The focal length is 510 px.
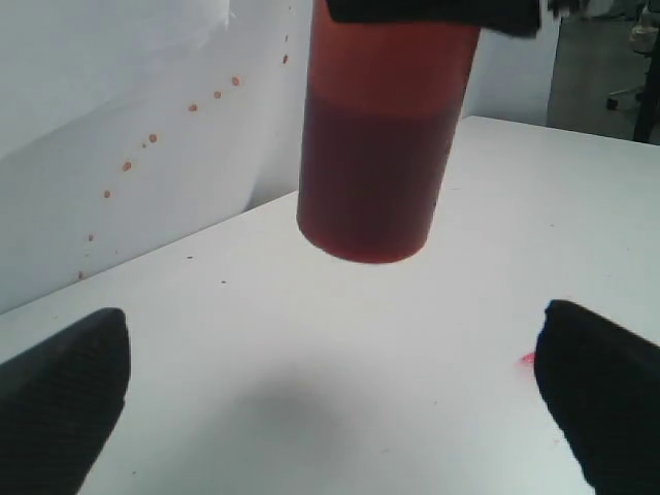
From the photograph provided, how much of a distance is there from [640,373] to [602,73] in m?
3.371

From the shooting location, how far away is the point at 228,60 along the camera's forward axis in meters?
0.407

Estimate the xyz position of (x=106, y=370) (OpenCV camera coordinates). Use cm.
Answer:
(-4.1, 2.7, 9.4)

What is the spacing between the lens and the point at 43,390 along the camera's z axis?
0.255 ft

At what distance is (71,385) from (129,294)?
295 mm

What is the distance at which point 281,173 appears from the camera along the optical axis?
1.651 feet

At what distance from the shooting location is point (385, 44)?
0.152 m

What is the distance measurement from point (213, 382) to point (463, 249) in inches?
8.94

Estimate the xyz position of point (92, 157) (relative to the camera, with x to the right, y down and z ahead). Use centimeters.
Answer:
(-16.1, -4.6, 34.9)

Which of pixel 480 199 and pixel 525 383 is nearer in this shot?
pixel 525 383

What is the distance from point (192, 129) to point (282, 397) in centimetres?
22.9

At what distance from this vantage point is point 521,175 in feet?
1.801

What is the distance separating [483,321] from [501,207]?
0.181 metres

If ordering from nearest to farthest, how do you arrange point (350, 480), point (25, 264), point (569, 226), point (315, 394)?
point (350, 480) → point (315, 394) → point (25, 264) → point (569, 226)

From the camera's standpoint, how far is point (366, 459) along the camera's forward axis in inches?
9.35

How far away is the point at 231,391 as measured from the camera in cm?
27.7

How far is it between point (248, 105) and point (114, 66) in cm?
17.5

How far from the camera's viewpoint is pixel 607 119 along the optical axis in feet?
8.589

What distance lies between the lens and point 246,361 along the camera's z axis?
298 mm

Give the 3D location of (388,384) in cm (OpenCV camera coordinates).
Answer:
(3.3, 8.8, 28.0)

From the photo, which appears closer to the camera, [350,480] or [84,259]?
[350,480]

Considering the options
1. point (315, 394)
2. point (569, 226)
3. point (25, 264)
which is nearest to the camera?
point (315, 394)
